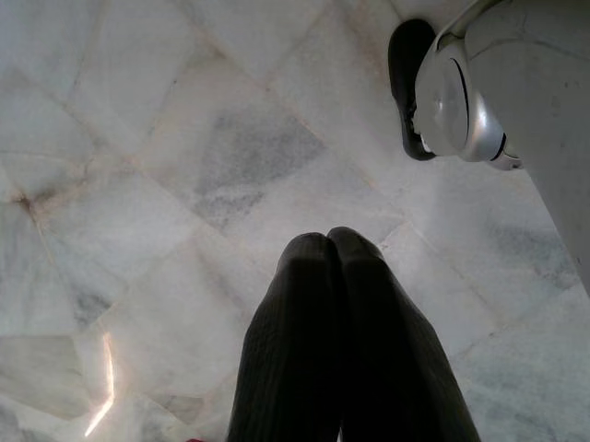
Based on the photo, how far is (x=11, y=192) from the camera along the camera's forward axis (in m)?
0.74

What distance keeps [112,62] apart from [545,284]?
841 millimetres

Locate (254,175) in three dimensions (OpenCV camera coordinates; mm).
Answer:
(-73, -75, 653)

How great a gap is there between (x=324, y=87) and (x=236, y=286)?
409 millimetres

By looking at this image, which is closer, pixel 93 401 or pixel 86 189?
pixel 86 189

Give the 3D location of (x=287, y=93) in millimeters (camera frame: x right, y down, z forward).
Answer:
(-15, -201, 601)

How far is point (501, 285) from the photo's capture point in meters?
0.66

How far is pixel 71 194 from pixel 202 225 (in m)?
0.27

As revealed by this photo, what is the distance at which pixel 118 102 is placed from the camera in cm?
64.5

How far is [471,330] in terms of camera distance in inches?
27.56

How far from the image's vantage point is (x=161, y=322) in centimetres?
80.2

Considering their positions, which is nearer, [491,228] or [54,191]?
[491,228]

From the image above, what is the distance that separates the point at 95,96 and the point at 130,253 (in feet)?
1.00

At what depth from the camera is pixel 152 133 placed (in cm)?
65.4

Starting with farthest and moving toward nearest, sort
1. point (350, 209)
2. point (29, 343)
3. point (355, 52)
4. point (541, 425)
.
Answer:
point (29, 343)
point (541, 425)
point (350, 209)
point (355, 52)

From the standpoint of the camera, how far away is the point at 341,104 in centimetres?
59.6

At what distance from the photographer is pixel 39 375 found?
3.035ft

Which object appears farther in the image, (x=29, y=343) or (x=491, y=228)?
(x=29, y=343)

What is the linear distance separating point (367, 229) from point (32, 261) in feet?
2.35

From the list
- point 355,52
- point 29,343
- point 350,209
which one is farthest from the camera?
point 29,343

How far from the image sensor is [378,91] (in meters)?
0.58

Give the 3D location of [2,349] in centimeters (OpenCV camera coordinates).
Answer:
(-72.7, 32.7, 91.3)

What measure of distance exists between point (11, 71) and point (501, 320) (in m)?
0.99
